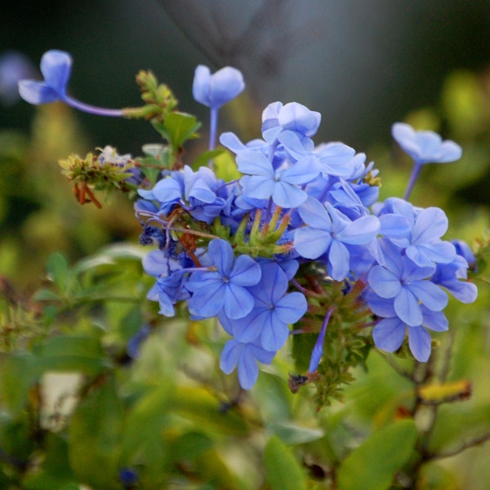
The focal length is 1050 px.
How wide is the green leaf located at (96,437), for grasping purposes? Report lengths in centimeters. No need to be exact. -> Roughly 2 centimeters.
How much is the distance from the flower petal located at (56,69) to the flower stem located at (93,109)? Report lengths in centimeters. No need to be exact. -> Just about 2 centimeters.
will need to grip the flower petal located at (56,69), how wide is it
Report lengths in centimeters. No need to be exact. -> I'd estimate 1 centimeter.
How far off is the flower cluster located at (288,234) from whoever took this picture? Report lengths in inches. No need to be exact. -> Around 13 inches.
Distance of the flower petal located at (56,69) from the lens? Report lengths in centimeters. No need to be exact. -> Looks like 37 centimeters.
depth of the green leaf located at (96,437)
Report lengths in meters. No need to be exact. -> Depth: 0.39 meters.
